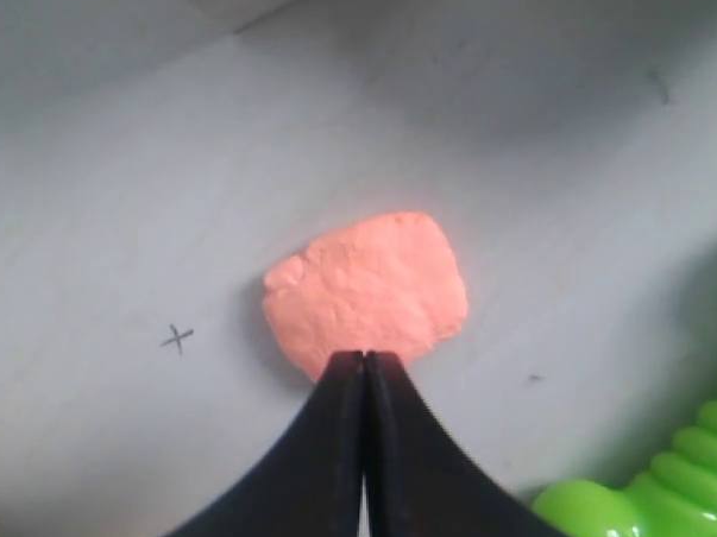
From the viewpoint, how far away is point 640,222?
0.166 meters

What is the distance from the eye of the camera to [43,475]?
18.4cm

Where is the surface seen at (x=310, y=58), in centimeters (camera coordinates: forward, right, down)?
(15.4, -1.3, -5.6)

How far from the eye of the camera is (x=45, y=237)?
0.165 meters

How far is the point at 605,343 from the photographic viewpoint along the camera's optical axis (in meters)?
0.175

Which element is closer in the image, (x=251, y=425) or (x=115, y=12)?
(x=115, y=12)

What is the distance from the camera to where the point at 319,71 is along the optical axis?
155mm

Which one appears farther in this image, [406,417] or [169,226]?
[169,226]

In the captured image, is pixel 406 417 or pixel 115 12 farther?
pixel 115 12

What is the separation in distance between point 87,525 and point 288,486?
149 millimetres

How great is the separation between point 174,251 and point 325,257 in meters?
0.044

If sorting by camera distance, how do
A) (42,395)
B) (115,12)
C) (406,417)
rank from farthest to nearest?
(42,395), (115,12), (406,417)

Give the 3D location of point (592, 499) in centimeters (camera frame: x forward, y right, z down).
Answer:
(16.7, 6.5, 6.4)

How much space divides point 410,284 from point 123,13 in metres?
0.103

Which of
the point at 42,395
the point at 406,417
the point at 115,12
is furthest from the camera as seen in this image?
the point at 42,395

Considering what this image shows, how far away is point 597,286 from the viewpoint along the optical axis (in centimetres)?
17.0

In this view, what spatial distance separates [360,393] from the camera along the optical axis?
9.8 cm

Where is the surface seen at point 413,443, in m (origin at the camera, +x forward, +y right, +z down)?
(0.083, 0.008, 0.024)

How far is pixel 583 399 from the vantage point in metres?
0.179

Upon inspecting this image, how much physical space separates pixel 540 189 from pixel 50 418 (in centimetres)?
15.8

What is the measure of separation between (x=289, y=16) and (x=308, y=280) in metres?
0.070

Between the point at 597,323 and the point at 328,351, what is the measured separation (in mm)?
79

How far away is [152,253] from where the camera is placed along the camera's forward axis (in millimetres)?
167
